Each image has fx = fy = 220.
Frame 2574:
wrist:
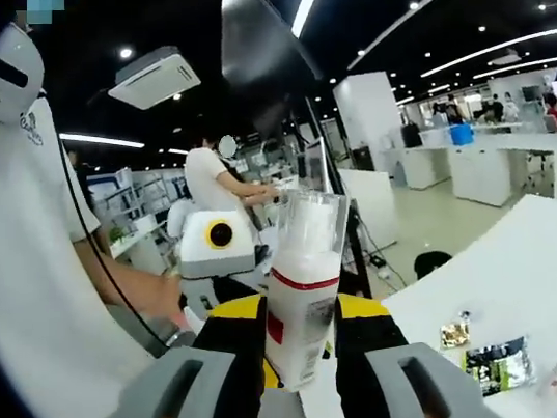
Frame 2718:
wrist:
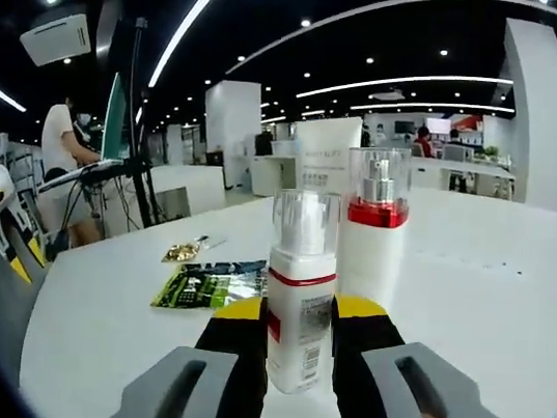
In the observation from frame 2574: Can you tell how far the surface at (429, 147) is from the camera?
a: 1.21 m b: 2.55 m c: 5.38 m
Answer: b
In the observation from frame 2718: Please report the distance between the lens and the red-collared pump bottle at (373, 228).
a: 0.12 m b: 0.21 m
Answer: a
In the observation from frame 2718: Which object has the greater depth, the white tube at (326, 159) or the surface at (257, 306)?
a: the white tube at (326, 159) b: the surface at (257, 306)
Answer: a
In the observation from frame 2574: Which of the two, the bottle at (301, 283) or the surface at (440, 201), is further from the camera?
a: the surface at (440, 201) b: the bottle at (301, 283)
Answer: a
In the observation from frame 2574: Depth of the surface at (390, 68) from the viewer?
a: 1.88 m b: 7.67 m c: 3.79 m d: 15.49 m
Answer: c
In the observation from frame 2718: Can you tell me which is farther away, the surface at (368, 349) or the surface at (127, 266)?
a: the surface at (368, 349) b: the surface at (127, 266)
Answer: b
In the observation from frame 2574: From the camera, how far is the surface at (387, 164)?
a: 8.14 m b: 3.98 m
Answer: b
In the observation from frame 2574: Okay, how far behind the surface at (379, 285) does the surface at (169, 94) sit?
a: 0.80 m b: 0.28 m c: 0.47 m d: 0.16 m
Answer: a
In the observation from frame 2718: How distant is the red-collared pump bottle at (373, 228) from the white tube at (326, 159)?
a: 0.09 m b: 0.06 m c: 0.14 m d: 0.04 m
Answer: b
